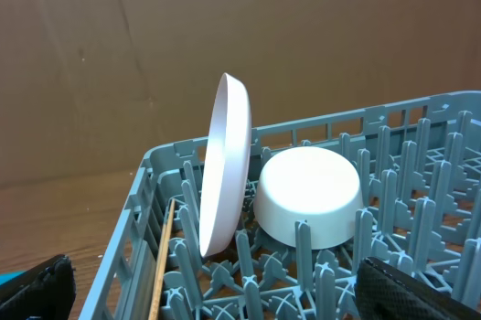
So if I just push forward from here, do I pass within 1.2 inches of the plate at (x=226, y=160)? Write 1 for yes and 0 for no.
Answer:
1
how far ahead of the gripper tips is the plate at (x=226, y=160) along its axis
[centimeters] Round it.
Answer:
about 13 centimeters
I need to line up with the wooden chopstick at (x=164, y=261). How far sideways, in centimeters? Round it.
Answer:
left 6 centimeters
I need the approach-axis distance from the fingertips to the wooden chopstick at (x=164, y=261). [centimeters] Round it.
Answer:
about 18 centimeters
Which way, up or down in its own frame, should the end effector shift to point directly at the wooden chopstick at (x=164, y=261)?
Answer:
down
